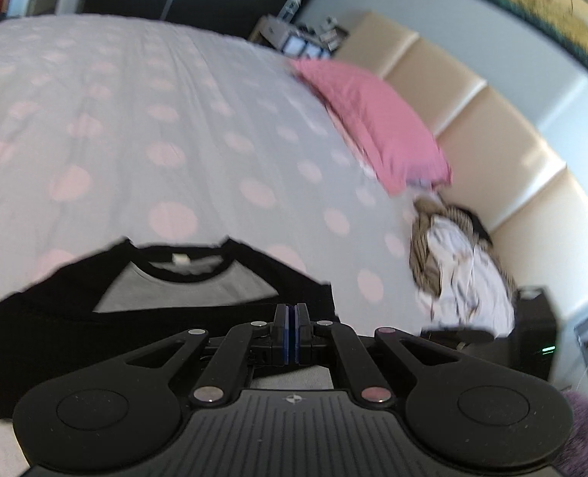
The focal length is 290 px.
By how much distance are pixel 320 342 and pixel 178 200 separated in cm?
34.6

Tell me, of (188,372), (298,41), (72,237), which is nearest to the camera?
(188,372)

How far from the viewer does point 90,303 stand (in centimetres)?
23.1

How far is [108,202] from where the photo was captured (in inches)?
12.39

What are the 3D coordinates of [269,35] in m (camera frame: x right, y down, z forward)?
(-0.142, -1.200, 1.368)

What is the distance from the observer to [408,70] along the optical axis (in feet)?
3.374

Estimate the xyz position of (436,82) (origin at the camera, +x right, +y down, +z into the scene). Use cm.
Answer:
(59.2, -65.0, 94.7)

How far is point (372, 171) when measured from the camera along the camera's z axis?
78.3cm

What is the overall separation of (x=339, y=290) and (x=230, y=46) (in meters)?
1.050

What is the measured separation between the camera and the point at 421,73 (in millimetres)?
989

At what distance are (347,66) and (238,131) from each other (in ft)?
2.164

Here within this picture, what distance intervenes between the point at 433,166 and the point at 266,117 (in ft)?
1.941

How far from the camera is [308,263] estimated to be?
1.452ft

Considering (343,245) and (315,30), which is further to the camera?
(315,30)

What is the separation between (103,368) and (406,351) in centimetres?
8.8

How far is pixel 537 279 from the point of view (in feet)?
2.466

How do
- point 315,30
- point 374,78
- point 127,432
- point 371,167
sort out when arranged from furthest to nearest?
point 315,30 > point 374,78 > point 371,167 > point 127,432

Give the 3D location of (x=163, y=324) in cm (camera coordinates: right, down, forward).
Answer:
(-13.5, 8.9, 26.3)

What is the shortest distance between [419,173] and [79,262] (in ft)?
3.027

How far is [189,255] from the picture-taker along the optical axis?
33.3 centimetres

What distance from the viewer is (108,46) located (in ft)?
1.785

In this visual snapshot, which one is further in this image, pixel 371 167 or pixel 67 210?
pixel 371 167

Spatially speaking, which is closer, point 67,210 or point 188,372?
point 188,372
